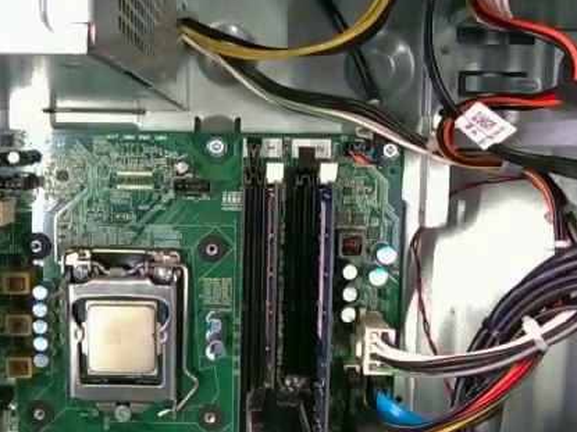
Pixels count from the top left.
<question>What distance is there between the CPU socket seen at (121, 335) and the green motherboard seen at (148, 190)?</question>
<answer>6.2 cm</answer>
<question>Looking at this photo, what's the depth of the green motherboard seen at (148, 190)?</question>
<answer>23.1 cm</answer>
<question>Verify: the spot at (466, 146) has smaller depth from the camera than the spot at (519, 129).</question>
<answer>no</answer>
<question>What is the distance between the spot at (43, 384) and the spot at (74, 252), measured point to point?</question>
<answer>6.2 cm</answer>
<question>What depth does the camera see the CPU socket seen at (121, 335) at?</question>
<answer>23.1 cm</answer>
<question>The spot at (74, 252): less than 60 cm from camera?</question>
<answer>yes</answer>
